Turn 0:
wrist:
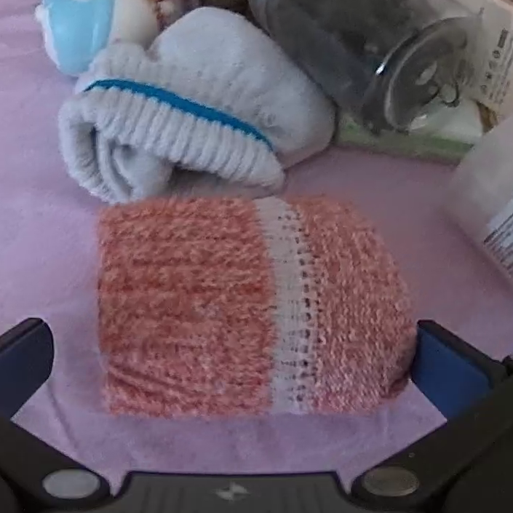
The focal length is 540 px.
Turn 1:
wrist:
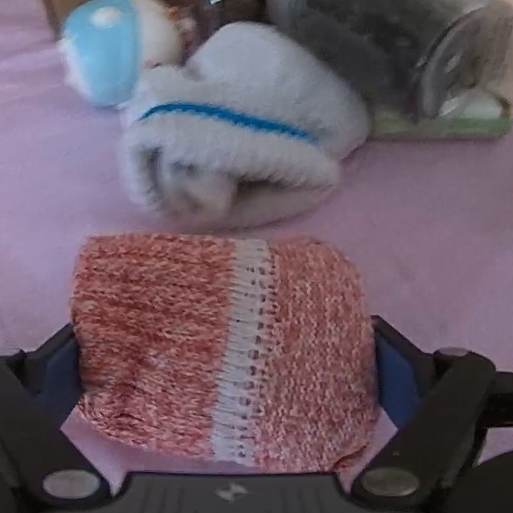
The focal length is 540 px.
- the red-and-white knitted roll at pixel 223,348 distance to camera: 5 in
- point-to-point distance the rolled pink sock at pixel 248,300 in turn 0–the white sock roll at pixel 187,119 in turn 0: 2 in
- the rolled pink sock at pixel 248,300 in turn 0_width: 3 in
